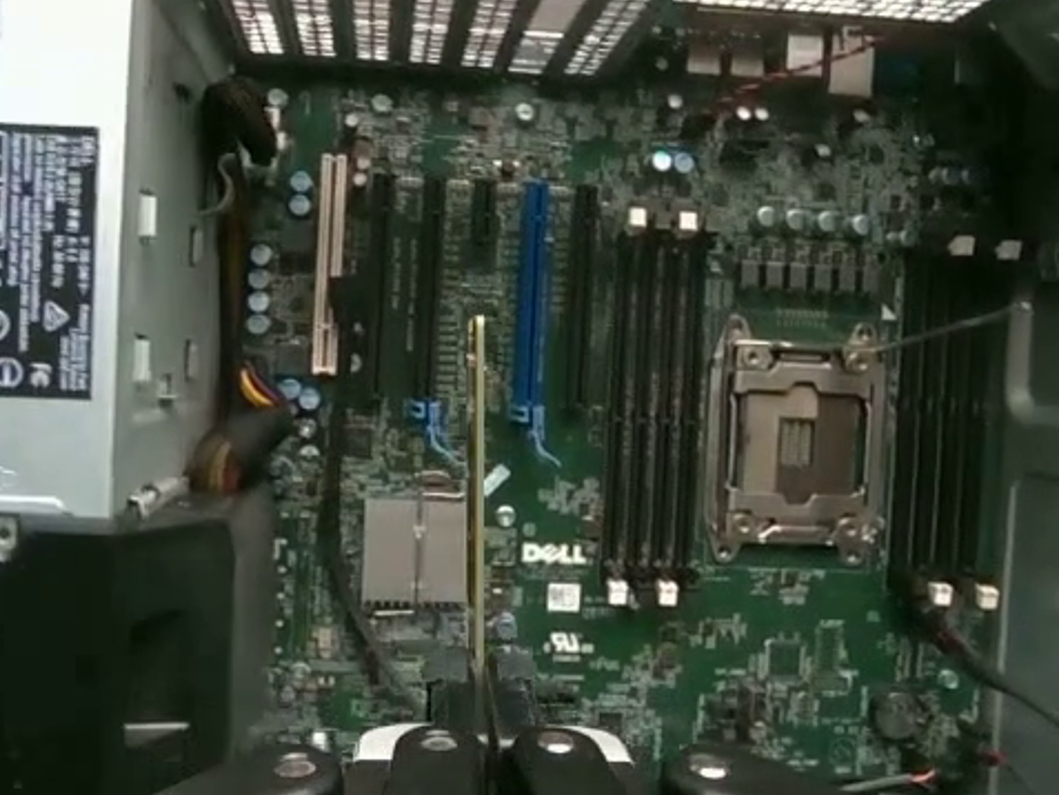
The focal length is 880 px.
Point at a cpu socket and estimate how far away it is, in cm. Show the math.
Location: (798, 409)
Endpoints: (792, 545), (799, 343)
Span in pixels = sqrt((799 - 792)^2 + (545 - 343)^2) = 202 px
Real span ≈ 8.5 cm
Distance from the camera = focal length * real span / span in pixels = 880 * 8.5 / 202 = 37.0 cm
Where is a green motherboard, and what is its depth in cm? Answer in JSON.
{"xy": [636, 232], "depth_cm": 34.7}
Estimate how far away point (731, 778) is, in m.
0.092
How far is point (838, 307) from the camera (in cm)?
36.8
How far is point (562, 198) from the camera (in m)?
0.361
